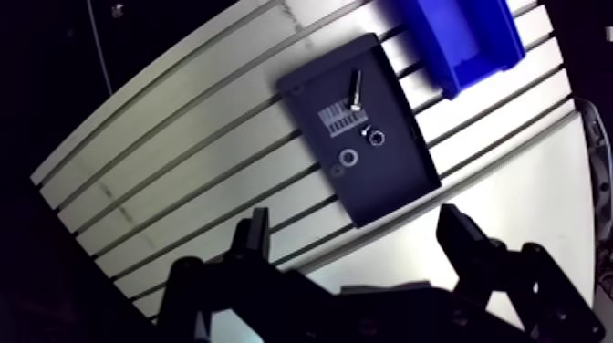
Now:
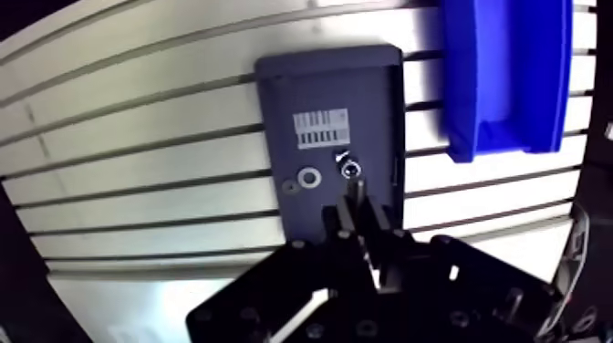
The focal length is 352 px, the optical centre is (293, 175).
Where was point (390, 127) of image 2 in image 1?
[393, 94]
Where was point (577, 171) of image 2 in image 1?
[564, 70]
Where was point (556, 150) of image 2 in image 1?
[523, 57]
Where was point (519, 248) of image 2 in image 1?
[543, 156]
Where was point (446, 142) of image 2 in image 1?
[440, 90]
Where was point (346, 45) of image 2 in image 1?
[334, 47]
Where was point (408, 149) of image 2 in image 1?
[413, 107]
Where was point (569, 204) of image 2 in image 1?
[571, 100]
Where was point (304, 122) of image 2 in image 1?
[328, 115]
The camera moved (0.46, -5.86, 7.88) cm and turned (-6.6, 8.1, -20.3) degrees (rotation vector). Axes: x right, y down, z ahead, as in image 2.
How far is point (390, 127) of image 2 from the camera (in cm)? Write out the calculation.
Match in image 1: (393, 94)
Lens distortion: small
Corrected for the turn = (393, 94) rotated by (6.6, -8.1, 20.3) degrees = (372, 86)
Disparity in y = 86 - 127 = -41 px
Pixels from centre = 86 - 175 = -89 px
Depth = (focal length * move down - pixels from centre * move ahead) / disparity = (352 * (-5.86) - (-89) * 7.88) / (-41) = (-2062.72 - (-701.32)) / (-41) = -1361.4 / (-41) = 33.2 cm
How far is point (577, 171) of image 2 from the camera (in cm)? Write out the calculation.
Match in image 1: (564, 70)
Lens distortion: too large to triangulate
Depth by eye ≈ 34.8 cm
